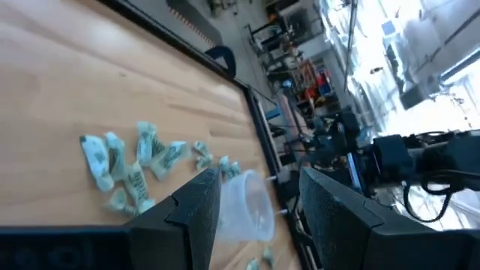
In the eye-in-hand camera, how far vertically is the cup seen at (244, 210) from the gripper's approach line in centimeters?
Down 14.5 centimeters.

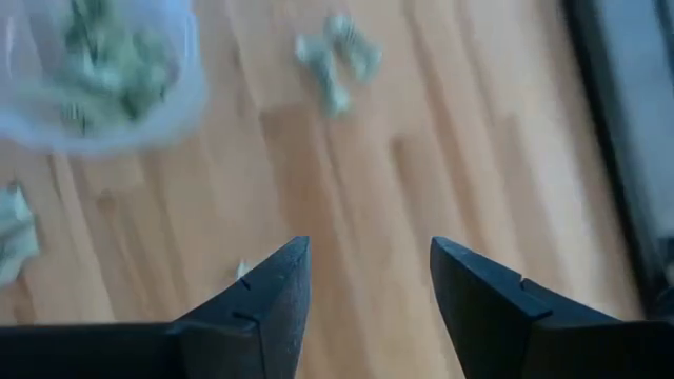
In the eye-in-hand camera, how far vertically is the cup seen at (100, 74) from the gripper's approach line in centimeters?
Up 4.9 centimeters.

